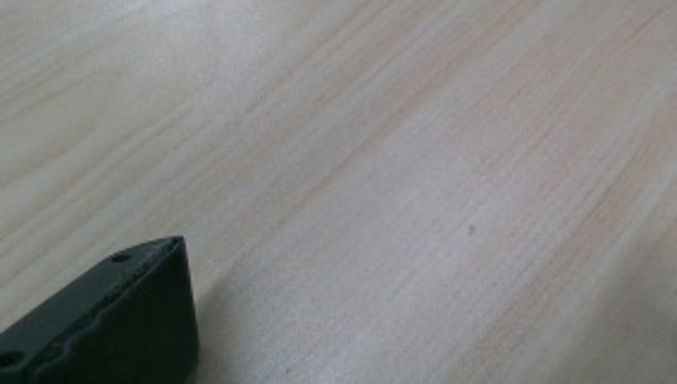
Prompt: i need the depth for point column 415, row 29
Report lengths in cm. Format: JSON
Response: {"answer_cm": 13.9}

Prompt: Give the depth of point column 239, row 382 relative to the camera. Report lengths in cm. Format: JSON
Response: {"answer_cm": 9.8}

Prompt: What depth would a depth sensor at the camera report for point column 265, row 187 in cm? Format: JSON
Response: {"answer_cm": 11.9}

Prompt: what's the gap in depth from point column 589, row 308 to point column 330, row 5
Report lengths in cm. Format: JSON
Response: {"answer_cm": 4.8}

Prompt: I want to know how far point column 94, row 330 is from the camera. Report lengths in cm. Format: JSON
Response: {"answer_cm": 6.4}

